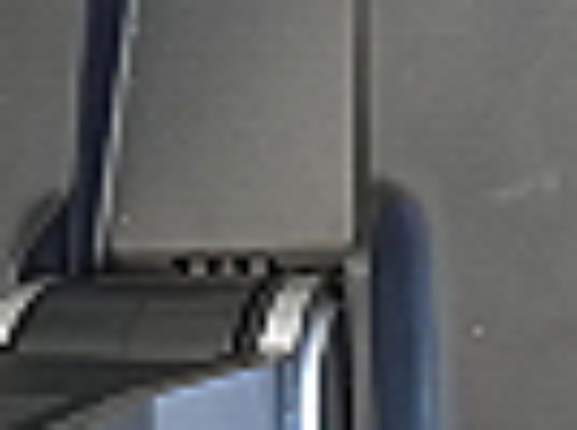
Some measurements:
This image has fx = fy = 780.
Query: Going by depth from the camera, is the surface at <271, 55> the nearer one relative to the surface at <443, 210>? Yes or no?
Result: no
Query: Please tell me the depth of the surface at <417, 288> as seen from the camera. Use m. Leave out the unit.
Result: 0.395
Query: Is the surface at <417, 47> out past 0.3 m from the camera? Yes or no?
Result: yes
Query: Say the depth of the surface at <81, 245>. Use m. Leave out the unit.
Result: 0.503
